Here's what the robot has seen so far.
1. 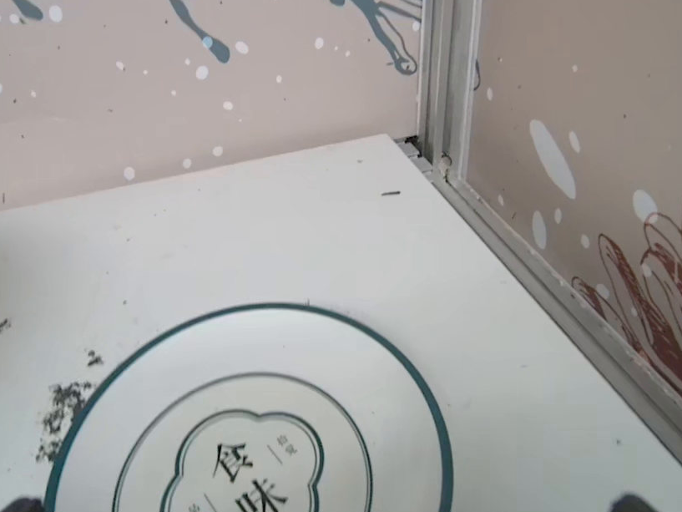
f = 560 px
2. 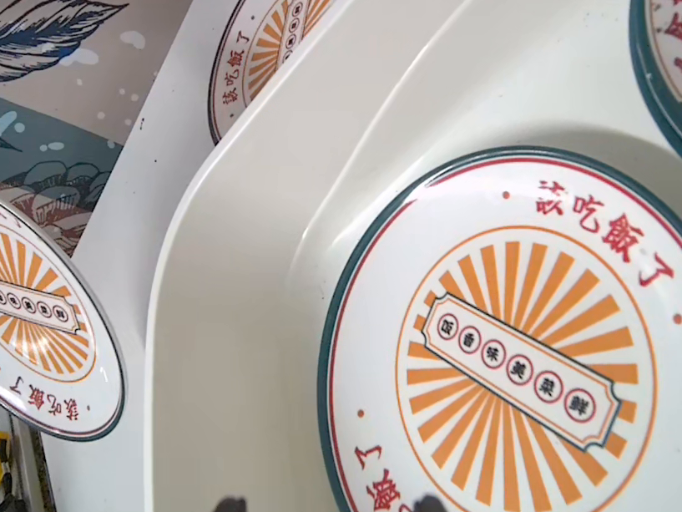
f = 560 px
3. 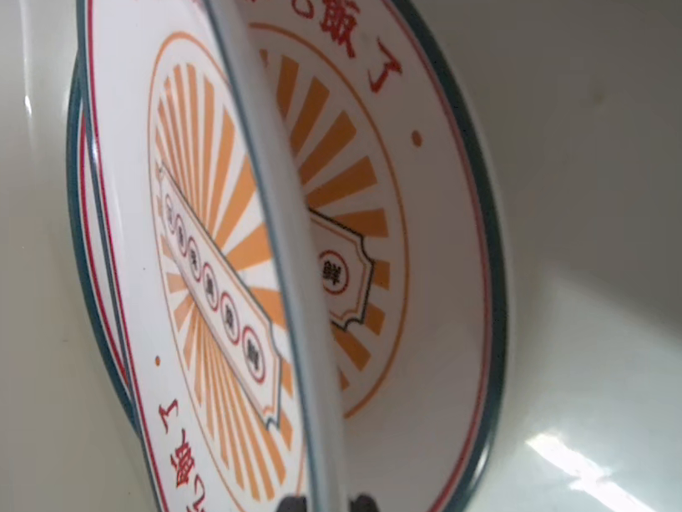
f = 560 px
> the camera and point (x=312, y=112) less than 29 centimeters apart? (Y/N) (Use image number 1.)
N
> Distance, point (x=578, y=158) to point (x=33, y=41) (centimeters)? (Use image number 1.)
40.8 centimeters
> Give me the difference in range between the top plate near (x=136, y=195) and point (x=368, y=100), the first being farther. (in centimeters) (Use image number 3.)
6.0 centimeters
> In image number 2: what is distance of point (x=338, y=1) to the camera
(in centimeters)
23.4 centimeters
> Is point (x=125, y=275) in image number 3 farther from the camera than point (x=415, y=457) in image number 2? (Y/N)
N
